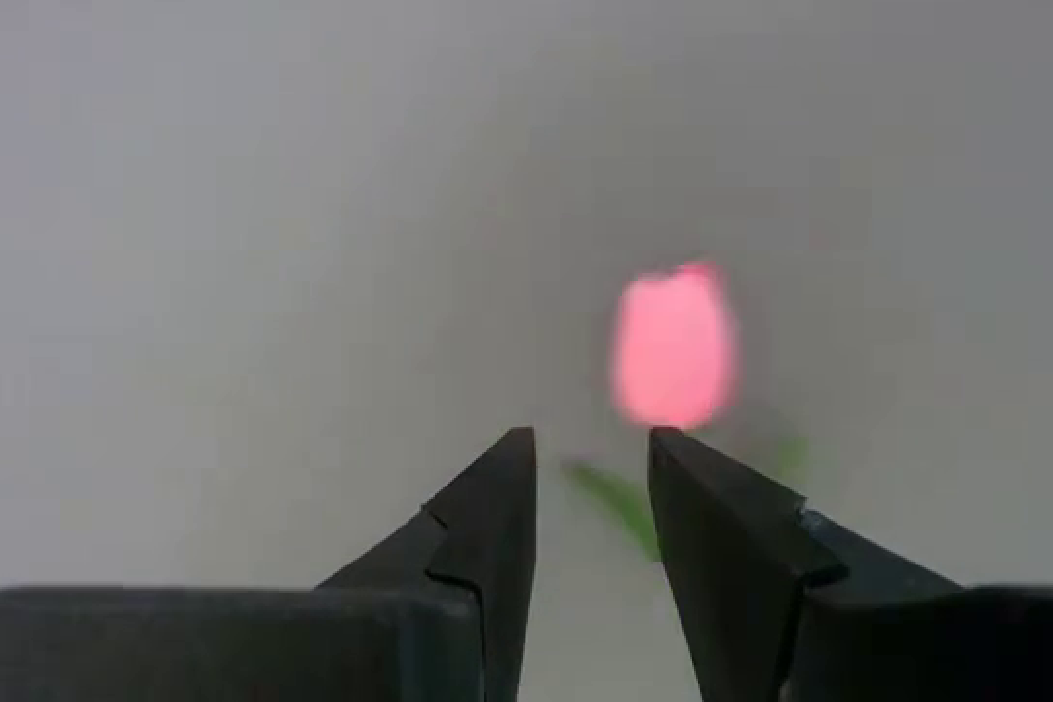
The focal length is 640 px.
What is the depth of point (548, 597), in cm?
22.0
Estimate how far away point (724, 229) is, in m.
0.178
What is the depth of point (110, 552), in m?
0.214
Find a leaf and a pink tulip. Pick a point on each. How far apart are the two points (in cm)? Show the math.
Leaf: pixel (617, 494), depth ≈ 20.6 cm
Pink tulip: pixel (677, 334), depth ≈ 18.9 cm
Offset in the image plane ≈ 5.4 cm
Depth offset = 20.6 - 18.9 = 1.7 cm
Total distance = sqrt(offset in the image plane^2 + depth offset^2) = sqrt(5.4^2 + 1.7^2) = 5.7 cm
